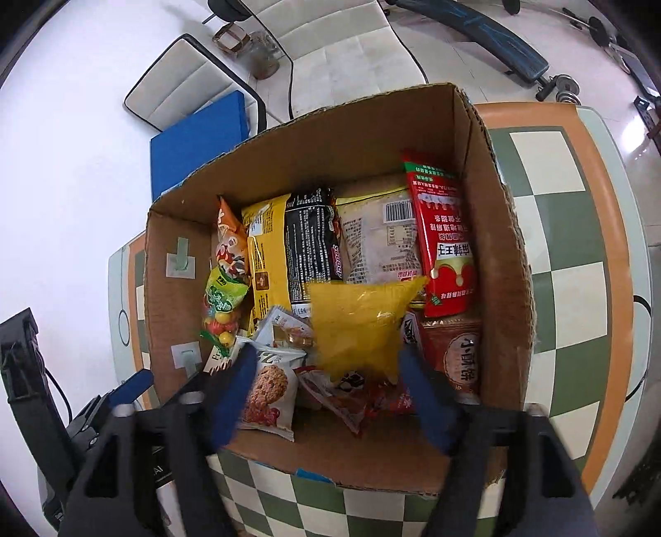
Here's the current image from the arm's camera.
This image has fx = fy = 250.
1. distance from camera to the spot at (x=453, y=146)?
15.9 cm
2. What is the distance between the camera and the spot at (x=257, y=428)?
20.1 cm
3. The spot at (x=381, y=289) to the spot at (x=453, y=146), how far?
12.3 cm
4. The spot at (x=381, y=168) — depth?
19.6 cm
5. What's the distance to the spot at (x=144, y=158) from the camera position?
69.2 cm
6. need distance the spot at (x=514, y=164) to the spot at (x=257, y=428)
35.3 cm
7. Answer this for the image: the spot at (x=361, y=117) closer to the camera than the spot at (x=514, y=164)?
Yes
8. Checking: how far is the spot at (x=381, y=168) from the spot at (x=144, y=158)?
96.3 cm
